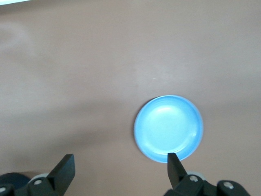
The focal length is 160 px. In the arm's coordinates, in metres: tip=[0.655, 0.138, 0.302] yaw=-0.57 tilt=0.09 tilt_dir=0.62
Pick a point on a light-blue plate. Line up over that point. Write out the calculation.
Light-blue plate: at (168, 128)
Spot straight below the gripper: (123, 115)
Gap right in the picture ≈ 0.135 m
Gap up in the picture ≈ -0.042 m
Picture right, in the arm's axes = (cos(yaw), sin(yaw)) = (cos(-0.57), sin(-0.57)) = (0.842, -0.540)
Picture up, in the arm's axes = (-sin(yaw), cos(yaw)) = (0.540, 0.842)
Move = gap right × picture right + gap up × picture up = 0.135 × (0.842, -0.540) + (-0.042) × (0.540, 0.842) = (0.091, -0.108) m
Target = tip + move = (0.655, 0.138) + (0.091, -0.108) = (0.746, 0.030) m
Distance to move = √(0.091² + (-0.108)²) = 0.141 m
Lined up before moving (within 0.02 m)? 0.141 ≥ 0.02, so no
